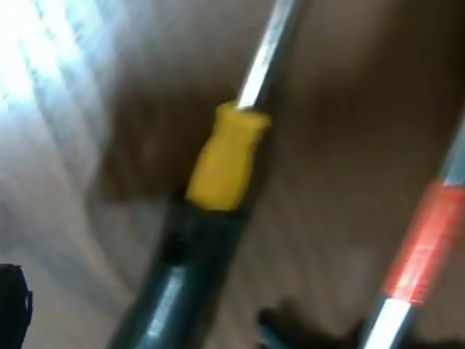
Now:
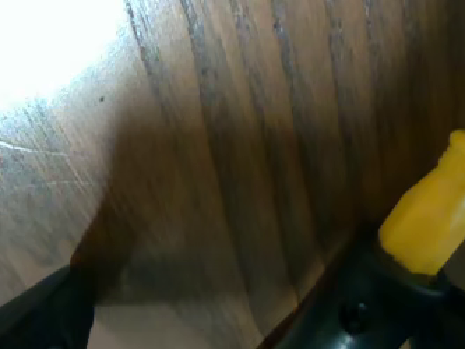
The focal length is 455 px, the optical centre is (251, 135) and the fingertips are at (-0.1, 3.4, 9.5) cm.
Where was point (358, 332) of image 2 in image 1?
[179, 263]
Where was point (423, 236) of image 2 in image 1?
[213, 184]
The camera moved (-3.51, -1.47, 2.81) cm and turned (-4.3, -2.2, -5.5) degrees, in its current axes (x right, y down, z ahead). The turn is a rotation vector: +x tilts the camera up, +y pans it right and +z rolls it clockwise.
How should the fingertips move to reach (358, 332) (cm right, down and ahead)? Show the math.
Match in image 1: (179, 263)
Lens distortion: small
Corrected for the turn = (179, 263) rotated by (4.3, 2.2, 5.5) degrees = (188, 220)
Shift in x = 188 - 358 = -170 px
Pixels from centre = 188 - 251 = -63 px
Depth = (focal length * move right - pixels from centre * move ahead) / shift = (455 * (-3.51) - (-63) * 2.81) / (-170) = (-1597.05 - (-177.03)) / (-170) = -1420.02 / (-170) = 8.4 cm
Right of the camera = (x - centre x) * depth / focal length = (358 - 251) * 8.4 / 455 = 2.0 cm
Down from the camera = (y - centre y) * depth / focal length = (332 - 135) * 8.4 / 455 = 3.6 cm
Offset = (right, down, depth) - fingertips = (2.0, 3.6, 8.4) - (-0.1, 3.4, 9.5) = (2.1, 0.2, -1.1) cm
Between the fingers? maybe
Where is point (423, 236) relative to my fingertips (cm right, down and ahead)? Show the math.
Match in image 1: (213, 184)
Lens distortion: small
Corrected for the turn = (213, 184) rotated by (4.3, 2.2, 5.5) degrees = (228, 147)
Shift in x = 228 - 423 = -195 px
Pixels from centre = 228 - 251 = -23 px
Depth = (focal length * move right - pixels from centre * move ahead) / shift = (455 * (-3.51) - (-23) * 2.81) / (-195) = (-1597.05 - (-64.63)) / (-195) = -1532.42 / (-195) = 7.9 cm
Right of the camera = (x - centre x) * depth / focal length = (423 - 251) * 7.9 / 455 = 3.0 cm
Down from the camera = (y - centre y) * depth / focal length = (236 - 135) * 7.9 / 455 = 1.8 cm
Offset = (right, down, depth) - fingertips = (3.0, 1.8, 7.9) - (-0.1, 3.4, 9.5) = (3.1, -1.6, -1.6) cm
Between the fingers? no
